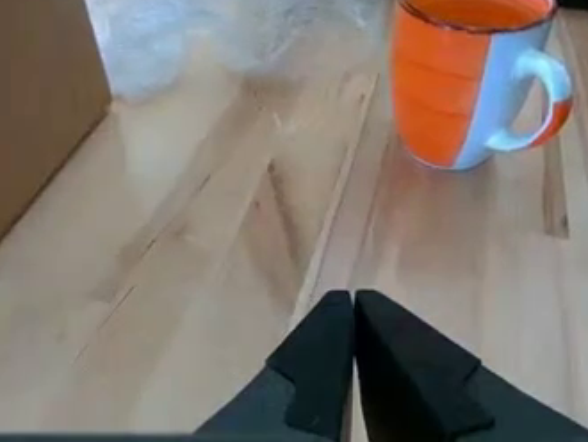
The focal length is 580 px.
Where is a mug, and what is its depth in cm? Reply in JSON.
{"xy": [465, 66], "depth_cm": 32.6}
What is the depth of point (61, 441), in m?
0.04
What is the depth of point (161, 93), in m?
0.47
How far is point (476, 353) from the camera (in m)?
0.30
